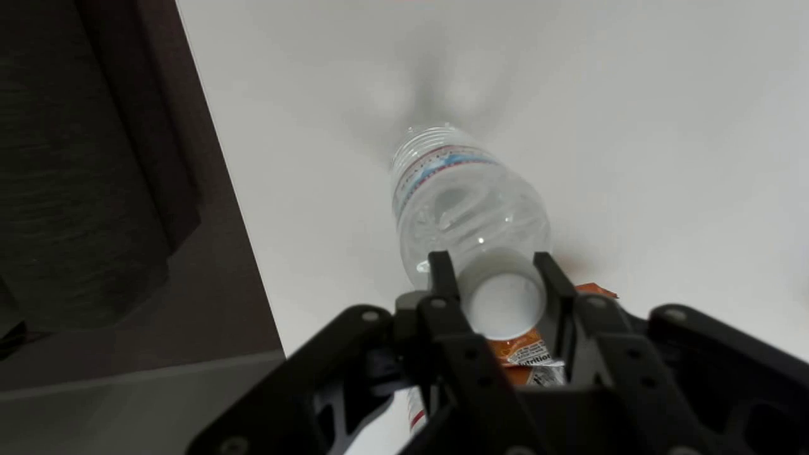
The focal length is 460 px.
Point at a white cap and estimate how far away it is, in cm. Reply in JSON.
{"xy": [501, 286], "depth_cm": 14.1}
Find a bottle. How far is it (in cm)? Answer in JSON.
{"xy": [468, 206], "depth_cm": 17.2}
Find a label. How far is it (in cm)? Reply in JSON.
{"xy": [447, 157], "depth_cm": 19.7}
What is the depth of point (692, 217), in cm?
36.7
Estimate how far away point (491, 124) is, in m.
0.328
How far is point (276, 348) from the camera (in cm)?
138.1
